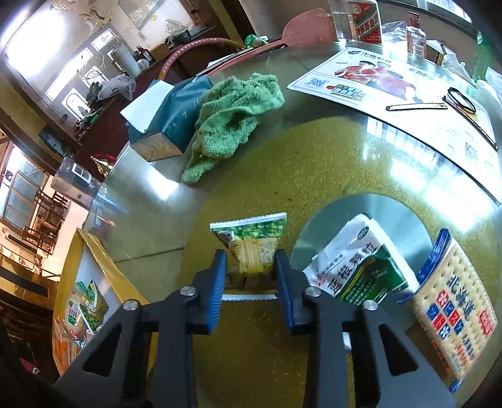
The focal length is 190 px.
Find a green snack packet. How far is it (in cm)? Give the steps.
Pixel: (251, 240)
Edges: (247, 218), (258, 290)
Size in pixels = sqrt((258 - 247)^2 + (290 - 218)^2) = 73 px
Physical size ≈ 4.6 cm
Depth = focal length * physical size / size in pixels = 190 * 4.6 / 73 = 12.0 cm
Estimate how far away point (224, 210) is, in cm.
18.5
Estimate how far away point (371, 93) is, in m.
0.18
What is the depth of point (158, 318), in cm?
6.3
